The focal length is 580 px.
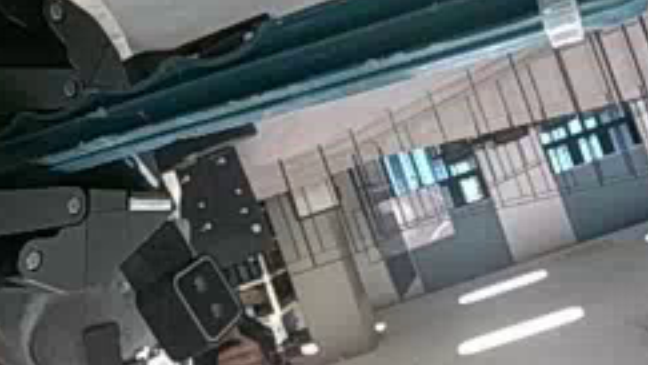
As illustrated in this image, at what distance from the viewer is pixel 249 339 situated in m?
1.11

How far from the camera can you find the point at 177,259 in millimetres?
343

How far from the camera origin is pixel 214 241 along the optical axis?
4.04m

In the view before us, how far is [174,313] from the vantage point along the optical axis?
0.33 meters

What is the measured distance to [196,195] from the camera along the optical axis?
3.98 m

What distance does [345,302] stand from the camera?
698.2 cm

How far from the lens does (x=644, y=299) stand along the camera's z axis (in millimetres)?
4944

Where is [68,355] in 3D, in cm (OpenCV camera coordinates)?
(-40.6, 28.0, 99.1)

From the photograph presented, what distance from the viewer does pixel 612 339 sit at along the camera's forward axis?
4392mm

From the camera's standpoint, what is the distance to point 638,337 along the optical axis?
4.21 meters

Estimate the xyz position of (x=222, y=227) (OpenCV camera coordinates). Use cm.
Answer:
(-66.4, 30.5, 402.9)
